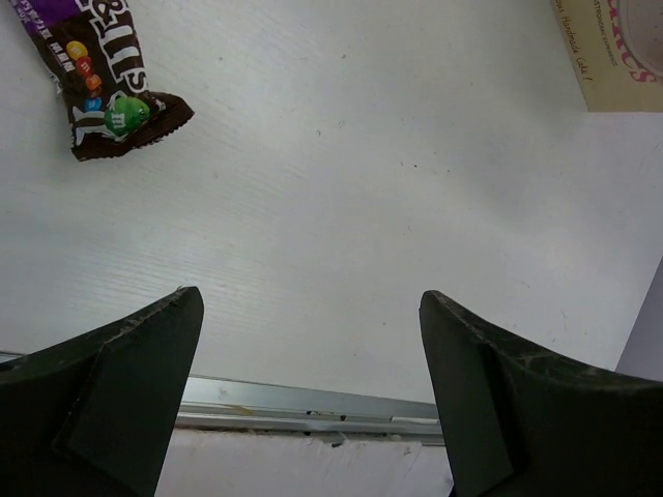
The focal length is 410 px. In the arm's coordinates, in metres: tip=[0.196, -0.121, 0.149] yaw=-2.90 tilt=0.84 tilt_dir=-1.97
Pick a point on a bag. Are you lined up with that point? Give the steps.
Bag: at (622, 51)
Spot straight below the gripper: (199, 236)
Error right in the picture: about 0.369 m
Error up in the picture: about 0.142 m
Picture right, in the arm's axes = (cos(yaw), sin(yaw)) = (cos(-2.90), sin(-2.90)) = (-0.971, -0.239)
Picture up, in the arm's axes = (-sin(yaw), cos(yaw)) = (0.239, -0.971)
Move = error right * picture right + error up * picture up = 0.369 * (-0.971, -0.239) + 0.142 * (0.239, -0.971) = (-0.324, -0.226) m
New position = tip + move = (0.196, -0.121) + (-0.324, -0.226) = (-0.128, -0.347) m
Distance to move = sqrt((-0.324)^2 + (-0.226)^2) = 0.395 m
Lined up (within 0.02 m)? 0.395 >= 0.02, so no
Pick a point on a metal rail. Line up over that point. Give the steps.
Metal rail: at (312, 409)
Spot straight below the gripper: (199, 236)
Error right in the picture: about 0.086 m
Error up in the picture: about -0.161 m
Picture right, in the arm's axes = (cos(yaw), sin(yaw)) = (cos(-2.90), sin(-2.90)) = (-0.971, -0.239)
Picture up, in the arm's axes = (-sin(yaw), cos(yaw)) = (0.239, -0.971)
Move = error right * picture right + error up * picture up = 0.086 * (-0.971, -0.239) + (-0.161) * (0.239, -0.971) = (-0.122, 0.136) m
New position = tip + move = (0.196, -0.121) + (-0.122, 0.136) = (0.074, 0.015) m
Distance to move = sqrt((-0.122)^2 + 0.136^2) = 0.183 m
Lined up before moving (within 0.02 m)? 0.183 >= 0.02, so no
